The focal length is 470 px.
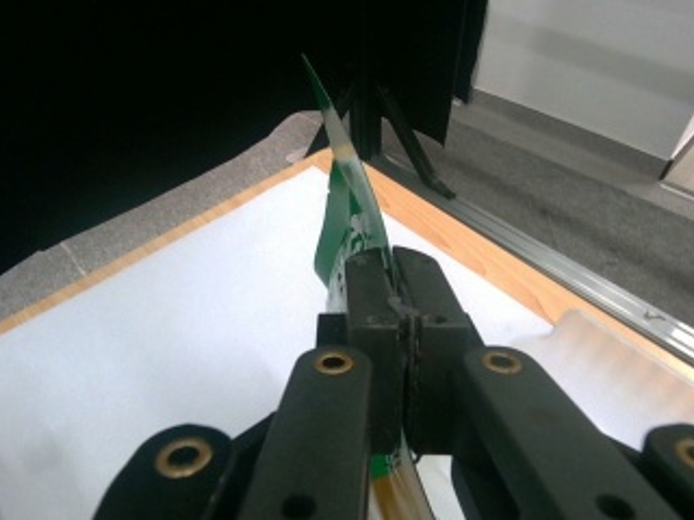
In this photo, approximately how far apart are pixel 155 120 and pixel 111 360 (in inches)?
39.94

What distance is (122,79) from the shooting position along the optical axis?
3.726 feet

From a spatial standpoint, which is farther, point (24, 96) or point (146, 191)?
point (146, 191)

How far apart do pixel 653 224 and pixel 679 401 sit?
4.408 feet

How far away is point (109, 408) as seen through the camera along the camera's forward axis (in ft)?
1.252

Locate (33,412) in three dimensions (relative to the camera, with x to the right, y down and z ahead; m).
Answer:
(-0.256, 0.125, 0.382)

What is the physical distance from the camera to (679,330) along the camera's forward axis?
1.161m

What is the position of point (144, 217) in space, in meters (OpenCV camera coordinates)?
(-0.660, -0.138, 1.529)

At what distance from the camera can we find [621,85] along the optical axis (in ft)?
4.874

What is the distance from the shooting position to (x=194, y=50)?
121.6 centimetres

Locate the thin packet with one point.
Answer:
(350, 204)

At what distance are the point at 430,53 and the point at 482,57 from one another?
0.596 m

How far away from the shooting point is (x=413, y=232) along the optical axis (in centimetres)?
50.6

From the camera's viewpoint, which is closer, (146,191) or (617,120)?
(146,191)

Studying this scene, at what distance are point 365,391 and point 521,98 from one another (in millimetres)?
1941

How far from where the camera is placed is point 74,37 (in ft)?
3.337

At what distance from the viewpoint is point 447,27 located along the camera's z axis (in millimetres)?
1229

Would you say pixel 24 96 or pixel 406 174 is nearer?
pixel 24 96
